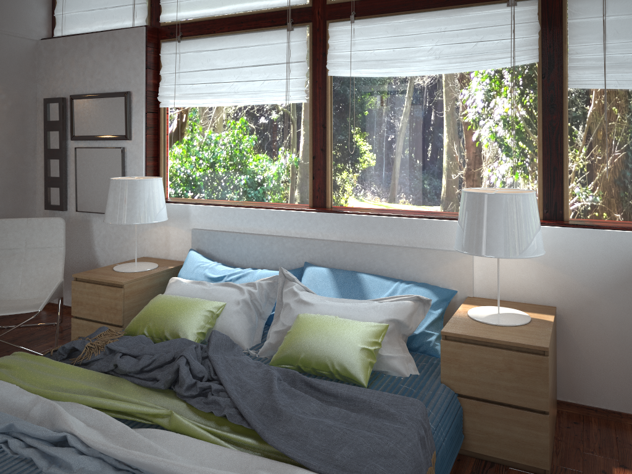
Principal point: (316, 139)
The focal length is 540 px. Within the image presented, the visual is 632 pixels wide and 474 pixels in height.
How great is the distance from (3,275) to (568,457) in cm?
351

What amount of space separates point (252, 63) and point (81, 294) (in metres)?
1.80

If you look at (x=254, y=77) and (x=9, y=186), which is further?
(x=9, y=186)

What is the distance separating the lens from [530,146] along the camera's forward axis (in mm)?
2880

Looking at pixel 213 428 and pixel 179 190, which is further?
pixel 179 190

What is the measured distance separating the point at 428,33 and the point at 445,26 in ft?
0.33

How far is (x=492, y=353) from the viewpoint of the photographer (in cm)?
221

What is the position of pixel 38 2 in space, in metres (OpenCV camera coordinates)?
(-2.31, -1.13, 4.47)

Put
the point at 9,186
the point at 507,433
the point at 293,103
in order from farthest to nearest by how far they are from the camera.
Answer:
the point at 9,186
the point at 293,103
the point at 507,433

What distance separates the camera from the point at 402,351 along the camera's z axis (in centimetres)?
249

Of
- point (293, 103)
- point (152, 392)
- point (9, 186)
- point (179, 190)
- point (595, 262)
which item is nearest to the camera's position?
point (152, 392)

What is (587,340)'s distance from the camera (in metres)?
2.62

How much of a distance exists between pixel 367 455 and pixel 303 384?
476mm

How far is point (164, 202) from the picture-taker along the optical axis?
3.54 meters

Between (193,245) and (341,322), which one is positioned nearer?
(341,322)

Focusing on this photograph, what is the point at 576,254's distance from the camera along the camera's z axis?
2648mm

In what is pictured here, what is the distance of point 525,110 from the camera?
114 inches

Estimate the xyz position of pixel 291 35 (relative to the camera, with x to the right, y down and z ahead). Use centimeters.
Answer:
(-16, -68, 351)

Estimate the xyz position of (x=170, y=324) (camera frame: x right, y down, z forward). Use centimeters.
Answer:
(-73, 92, 269)

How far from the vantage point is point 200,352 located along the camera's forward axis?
2156mm

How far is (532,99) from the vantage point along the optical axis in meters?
2.88

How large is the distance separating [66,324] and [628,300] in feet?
12.0

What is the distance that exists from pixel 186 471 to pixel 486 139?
7.15ft
